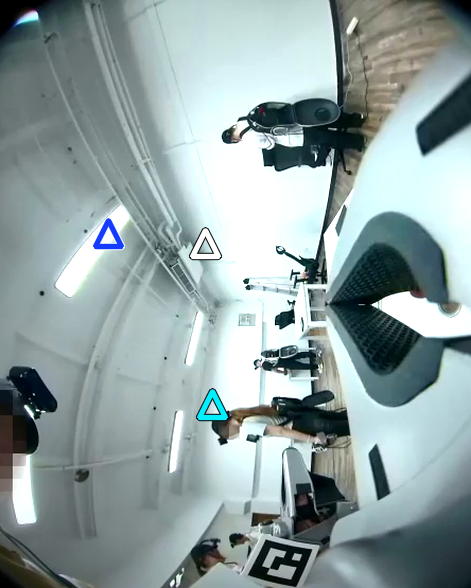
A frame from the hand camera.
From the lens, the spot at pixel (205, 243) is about 12.2 ft away.
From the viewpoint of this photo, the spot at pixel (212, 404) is 12.4 ft away.
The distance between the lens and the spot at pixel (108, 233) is 5.0 ft.
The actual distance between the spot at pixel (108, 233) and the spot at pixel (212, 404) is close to 14.3 ft.
